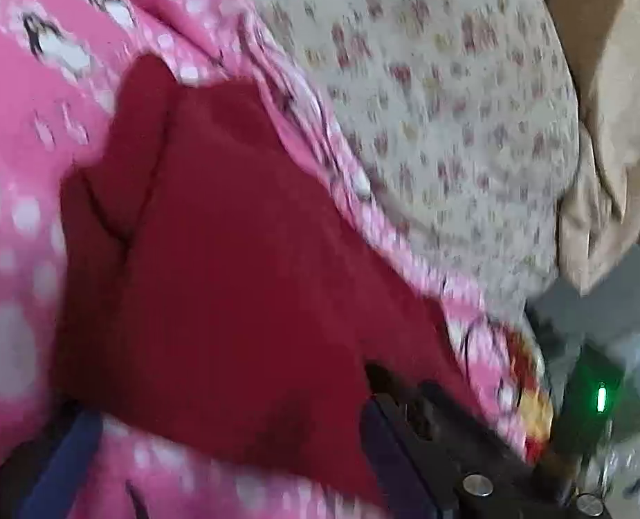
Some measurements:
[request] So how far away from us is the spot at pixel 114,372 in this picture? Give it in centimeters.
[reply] 10.3 cm
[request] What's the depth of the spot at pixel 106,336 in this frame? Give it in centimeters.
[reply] 10.5 cm
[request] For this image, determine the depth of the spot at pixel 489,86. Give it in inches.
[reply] 22.6 in
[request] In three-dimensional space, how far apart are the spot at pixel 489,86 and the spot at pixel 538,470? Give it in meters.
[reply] 0.562 m
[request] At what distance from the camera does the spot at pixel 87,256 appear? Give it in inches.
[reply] 4.6 in
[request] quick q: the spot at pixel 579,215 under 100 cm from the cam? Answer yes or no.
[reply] yes
